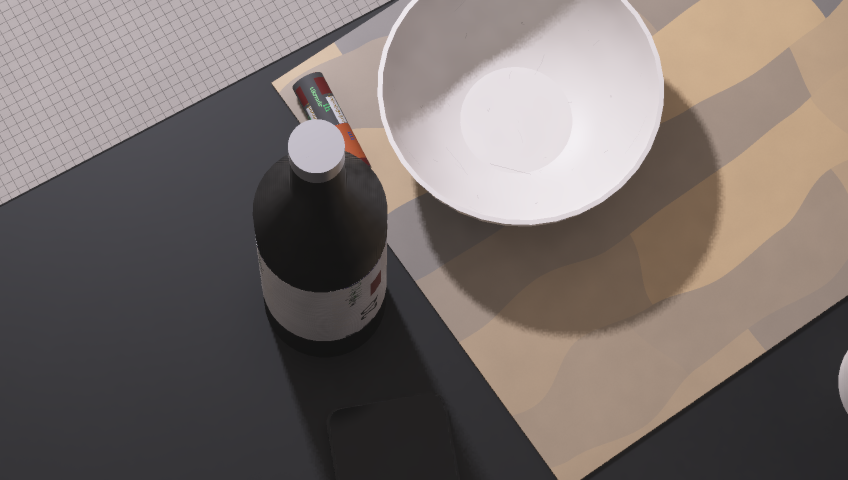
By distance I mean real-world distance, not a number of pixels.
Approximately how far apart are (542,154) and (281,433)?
0.792 feet

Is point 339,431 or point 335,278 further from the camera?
point 339,431

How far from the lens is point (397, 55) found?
1865mm

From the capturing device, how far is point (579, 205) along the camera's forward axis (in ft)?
6.062

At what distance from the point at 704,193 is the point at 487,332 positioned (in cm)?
16.5

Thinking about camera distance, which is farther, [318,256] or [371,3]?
[371,3]

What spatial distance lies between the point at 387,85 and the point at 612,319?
7.93 inches

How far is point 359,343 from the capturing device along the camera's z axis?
1.855m

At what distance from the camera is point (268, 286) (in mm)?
1767

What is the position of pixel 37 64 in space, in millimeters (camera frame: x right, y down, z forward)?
(-329, -149, 2560)

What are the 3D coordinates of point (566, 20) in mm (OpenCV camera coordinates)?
(90, -138, 1898)

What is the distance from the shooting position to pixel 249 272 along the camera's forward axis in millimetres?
1877

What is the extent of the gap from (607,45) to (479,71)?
8.4 cm

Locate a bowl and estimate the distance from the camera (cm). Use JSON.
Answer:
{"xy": [520, 103], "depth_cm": 190.4}

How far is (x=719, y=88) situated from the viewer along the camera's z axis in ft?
6.277

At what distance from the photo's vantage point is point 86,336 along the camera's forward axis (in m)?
1.863

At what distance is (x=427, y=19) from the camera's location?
187.9 cm

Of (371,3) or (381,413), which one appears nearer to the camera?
(381,413)
